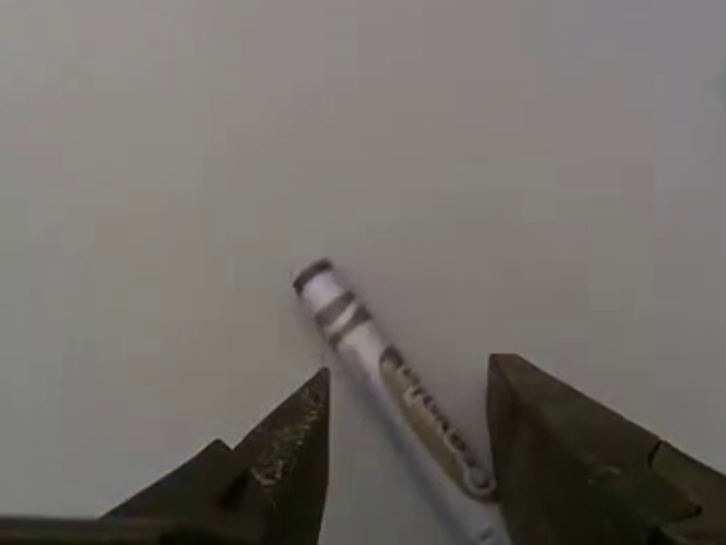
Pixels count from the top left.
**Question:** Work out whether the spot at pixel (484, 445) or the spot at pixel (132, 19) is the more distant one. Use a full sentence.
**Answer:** Between the spot at pixel (484, 445) and the spot at pixel (132, 19), the greater distance from the camera belongs to the spot at pixel (132, 19).

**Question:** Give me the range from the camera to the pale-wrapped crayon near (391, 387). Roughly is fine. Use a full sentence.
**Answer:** Measured from the camera, the pale-wrapped crayon near (391, 387) is 114 mm away.

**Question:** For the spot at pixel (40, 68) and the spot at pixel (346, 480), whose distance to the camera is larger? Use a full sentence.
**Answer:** Seen from the camera, of the spot at pixel (40, 68) and the spot at pixel (346, 480) the further one is the spot at pixel (40, 68).

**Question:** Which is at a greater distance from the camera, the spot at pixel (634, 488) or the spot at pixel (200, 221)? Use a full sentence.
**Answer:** Between the spot at pixel (634, 488) and the spot at pixel (200, 221), the more distant from the lens is the spot at pixel (200, 221).

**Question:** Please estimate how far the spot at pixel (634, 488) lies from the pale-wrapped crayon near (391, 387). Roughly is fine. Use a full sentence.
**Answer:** The straight-line distance between the spot at pixel (634, 488) and the pale-wrapped crayon near (391, 387) is 53 mm.

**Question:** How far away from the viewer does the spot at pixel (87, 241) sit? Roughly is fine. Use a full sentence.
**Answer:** The distance between the camera and the spot at pixel (87, 241) comes out to 127 mm.

